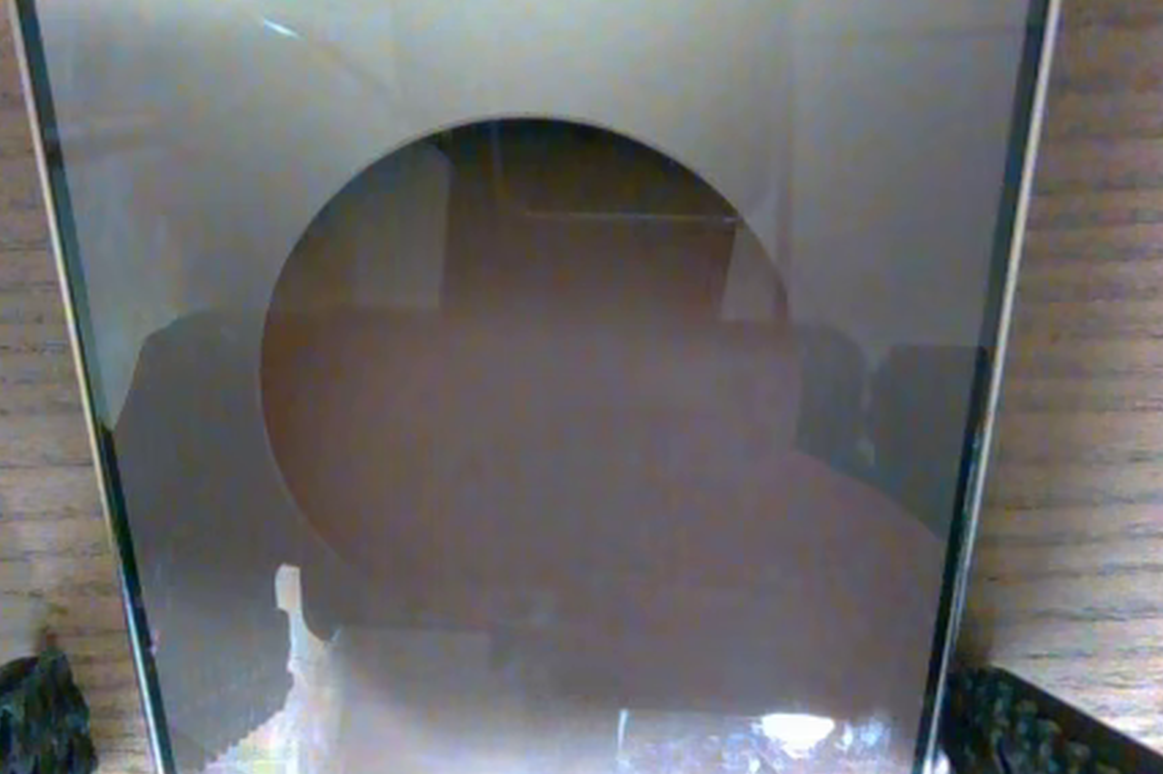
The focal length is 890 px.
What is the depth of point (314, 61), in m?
0.070
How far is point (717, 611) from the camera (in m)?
0.087
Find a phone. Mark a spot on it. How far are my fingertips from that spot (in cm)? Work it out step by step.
Where the fingertips would meet: pixel (523, 715), depth ≈ 9.5 cm
Phone: pixel (540, 183), depth ≈ 7.3 cm
Ahead = object depth - fingertip depth = 7.3 - 9.5 = -2.2 cm
Right of the fingertips ≈ 0.2 cm
Down from the fingertips ≈ -5.2 cm
Total distance = √(ahead² + right² + down²) = √((-2.2)² + 0.2² + (-5.2)²) = 5.6 cm
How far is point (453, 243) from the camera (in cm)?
7.5
